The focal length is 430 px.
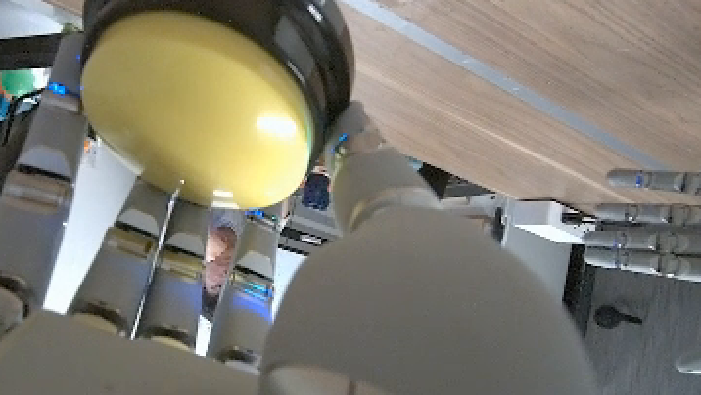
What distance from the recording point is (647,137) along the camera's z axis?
0.605m

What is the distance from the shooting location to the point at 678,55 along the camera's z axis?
1.477 feet

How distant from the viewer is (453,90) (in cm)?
55.6

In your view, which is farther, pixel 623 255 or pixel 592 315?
pixel 592 315

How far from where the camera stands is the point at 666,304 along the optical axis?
192.4 centimetres

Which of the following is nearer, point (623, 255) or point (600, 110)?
point (623, 255)

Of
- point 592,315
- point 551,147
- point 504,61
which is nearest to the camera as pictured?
point 504,61

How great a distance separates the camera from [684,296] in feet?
6.225

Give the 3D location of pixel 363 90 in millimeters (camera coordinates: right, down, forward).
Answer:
(9, -124, 587)

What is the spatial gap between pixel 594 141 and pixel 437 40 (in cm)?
28.3

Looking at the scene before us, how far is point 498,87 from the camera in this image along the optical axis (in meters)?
0.535

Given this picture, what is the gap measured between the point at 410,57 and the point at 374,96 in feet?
0.347

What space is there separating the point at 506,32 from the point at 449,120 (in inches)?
7.74

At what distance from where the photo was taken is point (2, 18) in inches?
26.39

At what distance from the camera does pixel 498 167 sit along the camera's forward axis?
2.536 ft

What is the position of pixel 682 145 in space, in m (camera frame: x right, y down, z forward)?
(0.366, -0.049, 0.612)

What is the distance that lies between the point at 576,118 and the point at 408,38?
0.235 metres

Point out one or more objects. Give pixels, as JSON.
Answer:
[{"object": "button", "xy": [210, 79]}]
